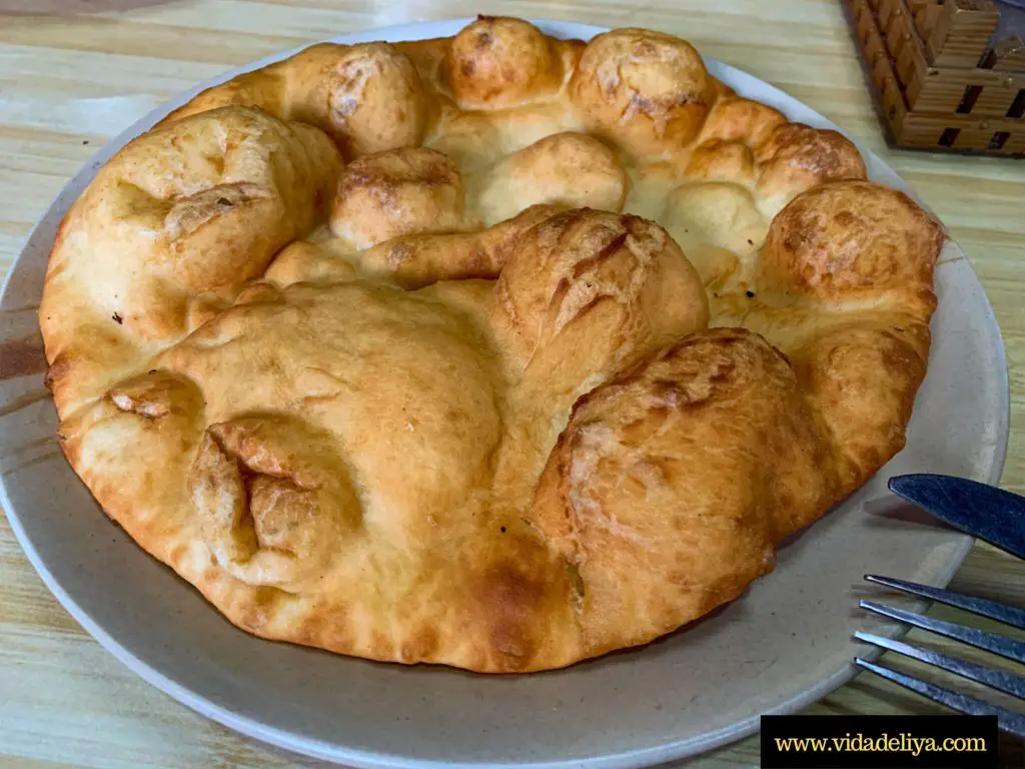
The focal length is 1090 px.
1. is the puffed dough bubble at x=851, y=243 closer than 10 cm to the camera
no
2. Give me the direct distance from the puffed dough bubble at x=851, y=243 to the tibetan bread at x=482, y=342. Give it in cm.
around 9.3 cm
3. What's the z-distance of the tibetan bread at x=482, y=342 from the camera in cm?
around 25.1 cm
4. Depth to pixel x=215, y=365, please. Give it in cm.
around 24.4 cm
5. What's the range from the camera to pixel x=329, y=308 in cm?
around 24.8 cm
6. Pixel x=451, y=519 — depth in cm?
around 23.0 cm
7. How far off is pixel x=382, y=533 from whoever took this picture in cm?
around 22.8 cm
